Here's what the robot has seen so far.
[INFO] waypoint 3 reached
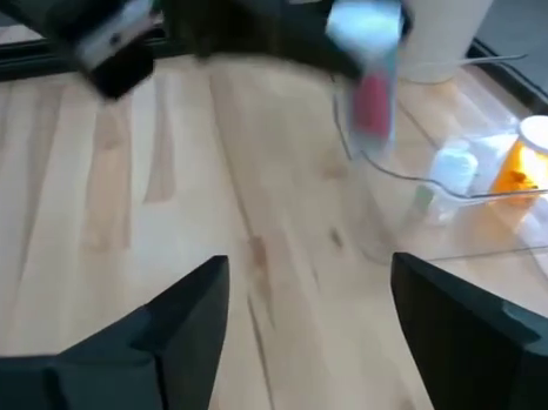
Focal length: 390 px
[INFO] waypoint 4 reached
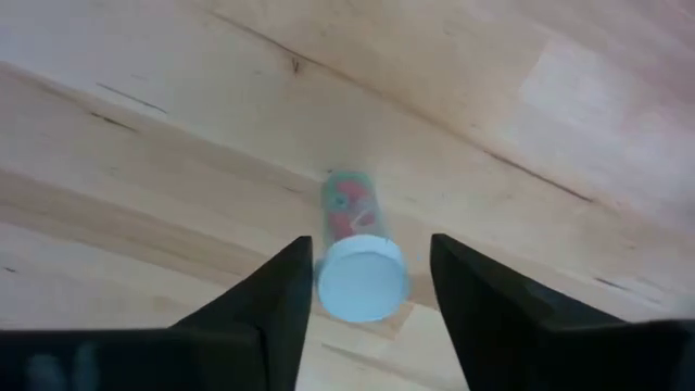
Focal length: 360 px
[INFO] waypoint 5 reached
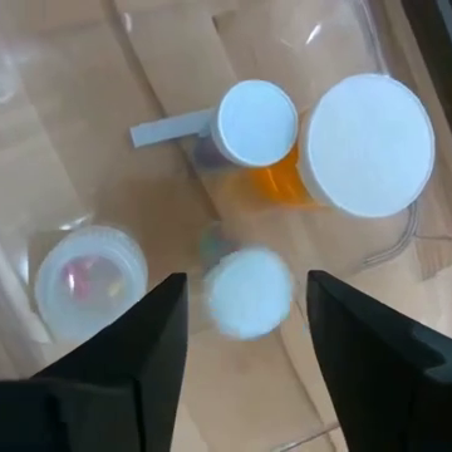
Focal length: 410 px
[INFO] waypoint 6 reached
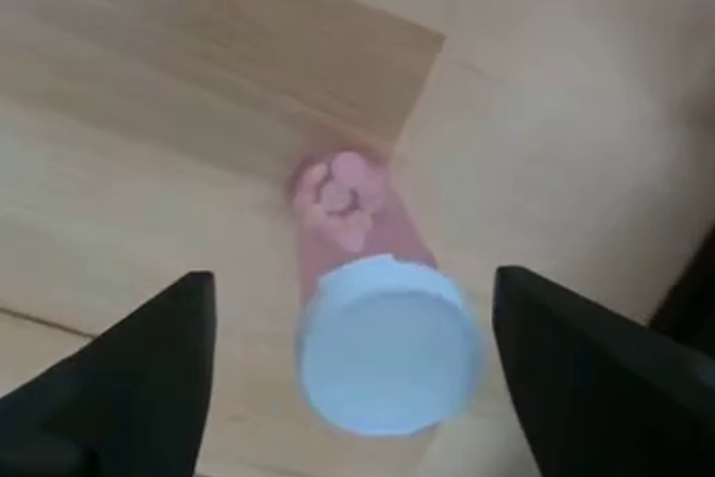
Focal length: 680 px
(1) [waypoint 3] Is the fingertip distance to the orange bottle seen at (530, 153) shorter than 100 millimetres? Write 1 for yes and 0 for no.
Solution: 0
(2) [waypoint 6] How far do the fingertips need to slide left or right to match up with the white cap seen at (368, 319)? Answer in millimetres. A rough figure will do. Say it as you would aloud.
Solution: left: two millimetres
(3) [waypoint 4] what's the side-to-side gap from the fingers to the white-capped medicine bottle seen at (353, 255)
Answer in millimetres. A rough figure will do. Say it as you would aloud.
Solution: left: eight millimetres
